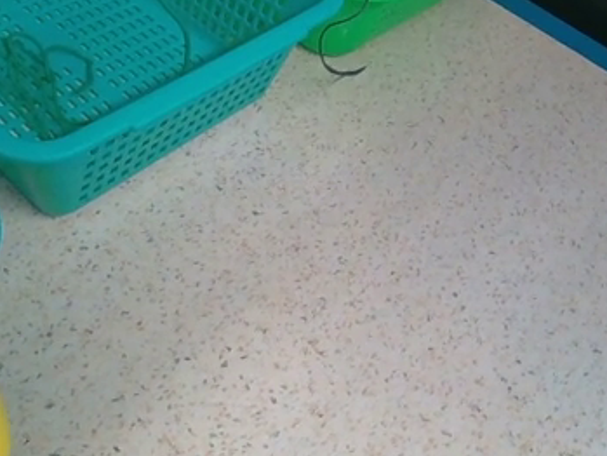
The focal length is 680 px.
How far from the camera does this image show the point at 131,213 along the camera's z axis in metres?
0.442

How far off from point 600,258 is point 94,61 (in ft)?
1.332

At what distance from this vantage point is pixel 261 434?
37.5cm

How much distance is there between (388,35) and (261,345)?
334mm

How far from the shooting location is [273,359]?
15.80 inches

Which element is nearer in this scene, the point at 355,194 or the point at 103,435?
the point at 103,435

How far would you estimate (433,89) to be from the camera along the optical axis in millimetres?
574

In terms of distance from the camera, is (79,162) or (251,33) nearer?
(79,162)

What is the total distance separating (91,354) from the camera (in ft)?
1.256

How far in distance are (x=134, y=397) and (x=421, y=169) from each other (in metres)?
0.265

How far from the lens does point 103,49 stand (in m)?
0.518

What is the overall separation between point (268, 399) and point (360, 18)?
0.977 ft

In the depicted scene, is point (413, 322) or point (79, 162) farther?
point (413, 322)

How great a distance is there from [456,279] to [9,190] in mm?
297

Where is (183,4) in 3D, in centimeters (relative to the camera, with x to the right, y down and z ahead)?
(-9.8, -18.4, 54.6)

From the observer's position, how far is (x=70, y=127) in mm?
463

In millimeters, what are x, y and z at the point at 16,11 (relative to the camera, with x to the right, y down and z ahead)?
(-225, -170, 526)

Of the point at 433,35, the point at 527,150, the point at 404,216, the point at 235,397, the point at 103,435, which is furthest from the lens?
the point at 433,35

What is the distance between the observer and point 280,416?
0.382m

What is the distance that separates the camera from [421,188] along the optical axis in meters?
0.503

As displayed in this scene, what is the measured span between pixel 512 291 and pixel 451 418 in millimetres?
108

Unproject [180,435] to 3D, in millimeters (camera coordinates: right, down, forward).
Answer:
(-64, 108, 366)

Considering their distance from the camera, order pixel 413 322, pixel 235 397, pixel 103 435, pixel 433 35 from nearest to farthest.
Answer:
1. pixel 103 435
2. pixel 235 397
3. pixel 413 322
4. pixel 433 35
